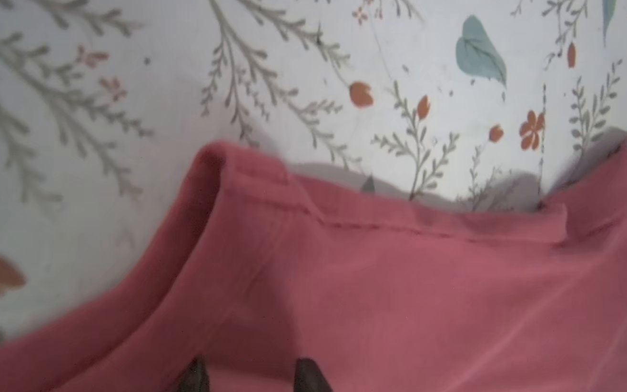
Find the depth of the spot at (126, 0). Give it in meters. Return JSON.
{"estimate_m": 0.069}

I need to know which of the spot at (226, 386) and the spot at (47, 190) is farther from the camera. Return JSON.
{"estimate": "spot at (226, 386)"}

Please determine whether the spot at (560, 285) is closer to the camera than the spot at (5, 158). Return JSON.
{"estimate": false}

